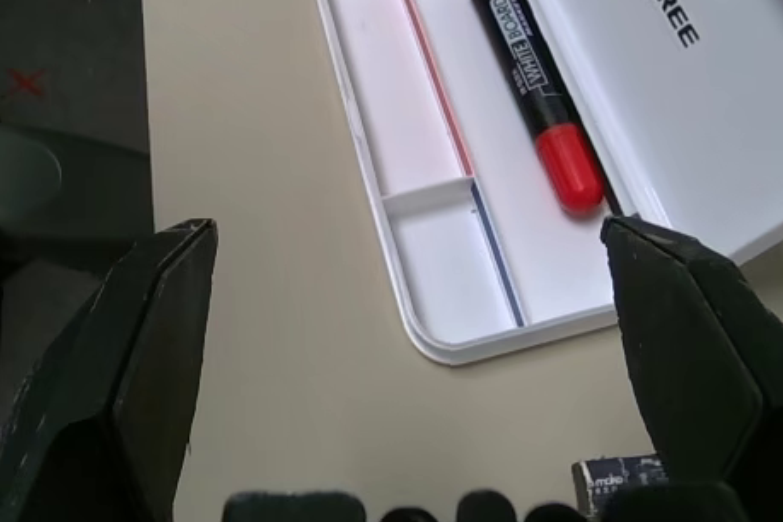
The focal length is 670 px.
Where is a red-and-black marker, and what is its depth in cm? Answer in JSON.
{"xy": [563, 149], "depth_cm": 25.1}
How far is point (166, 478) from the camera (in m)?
0.093
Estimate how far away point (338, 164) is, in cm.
27.4
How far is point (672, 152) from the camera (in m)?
0.229
